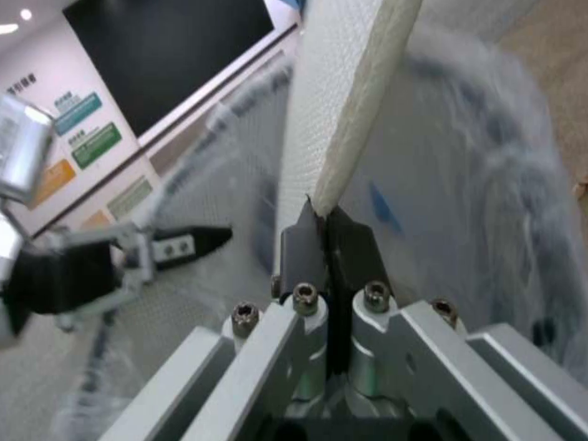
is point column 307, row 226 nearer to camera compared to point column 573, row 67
yes
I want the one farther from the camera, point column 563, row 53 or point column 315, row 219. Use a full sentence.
From the camera's viewpoint, the farther of point column 563, row 53 and point column 315, row 219 is point column 563, row 53.
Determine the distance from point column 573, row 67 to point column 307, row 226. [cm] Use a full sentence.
The straight-line distance between point column 573, row 67 and point column 307, row 226 is 97 centimetres.
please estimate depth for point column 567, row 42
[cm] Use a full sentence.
The image puts point column 567, row 42 at a depth of 83 centimetres.
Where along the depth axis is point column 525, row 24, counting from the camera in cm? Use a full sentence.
The camera sees point column 525, row 24 at a depth of 105 centimetres.
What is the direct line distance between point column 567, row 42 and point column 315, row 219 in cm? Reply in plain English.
Straight-line distance, point column 567, row 42 to point column 315, row 219: 109 centimetres.
